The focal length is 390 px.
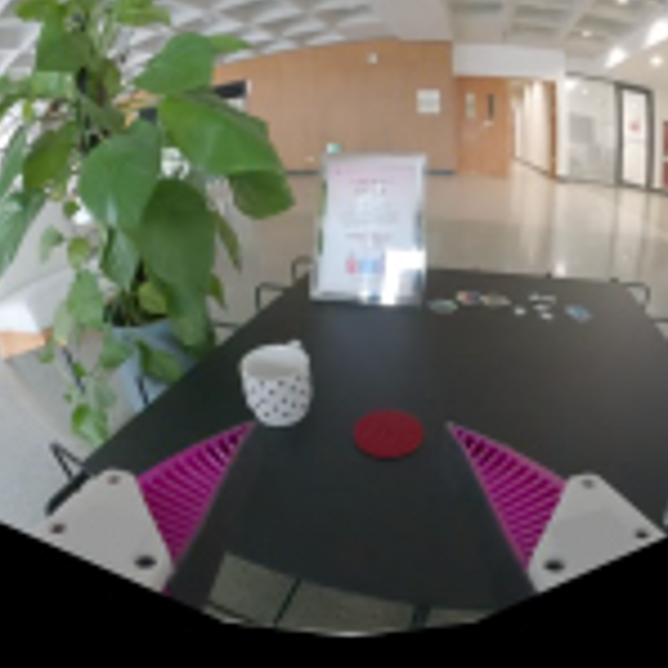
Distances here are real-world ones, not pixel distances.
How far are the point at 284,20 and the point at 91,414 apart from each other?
21.861ft

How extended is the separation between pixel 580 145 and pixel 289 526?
790.4 cm

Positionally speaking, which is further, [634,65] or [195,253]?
[634,65]

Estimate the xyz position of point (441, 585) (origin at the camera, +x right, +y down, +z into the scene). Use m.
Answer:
(0.092, 0.233, 0.291)

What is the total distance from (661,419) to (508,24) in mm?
6931

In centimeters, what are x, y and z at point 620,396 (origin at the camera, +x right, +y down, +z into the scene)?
(44.0, 11.5, 48.3)

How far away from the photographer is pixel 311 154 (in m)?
7.126

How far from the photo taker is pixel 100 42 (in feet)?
1.955

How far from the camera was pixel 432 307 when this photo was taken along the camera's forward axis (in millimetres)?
828

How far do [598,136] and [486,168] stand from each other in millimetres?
2444

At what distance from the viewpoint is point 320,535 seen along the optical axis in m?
0.356

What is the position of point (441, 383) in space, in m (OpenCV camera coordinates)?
(0.162, 0.078, 0.581)

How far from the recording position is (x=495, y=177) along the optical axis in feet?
21.391

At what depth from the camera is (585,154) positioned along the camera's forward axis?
5671mm

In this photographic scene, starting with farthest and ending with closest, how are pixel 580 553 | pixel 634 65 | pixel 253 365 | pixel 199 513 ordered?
pixel 634 65, pixel 253 365, pixel 199 513, pixel 580 553

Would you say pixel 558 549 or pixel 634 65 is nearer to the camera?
pixel 558 549

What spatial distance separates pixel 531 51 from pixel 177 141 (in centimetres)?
775.4

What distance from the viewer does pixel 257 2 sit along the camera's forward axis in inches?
166.69

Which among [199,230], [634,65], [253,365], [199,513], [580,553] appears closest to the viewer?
[580,553]

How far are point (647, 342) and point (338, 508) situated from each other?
2.212ft

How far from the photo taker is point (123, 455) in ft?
1.468

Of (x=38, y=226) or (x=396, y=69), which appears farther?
(x=396, y=69)

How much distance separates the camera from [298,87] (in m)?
6.591
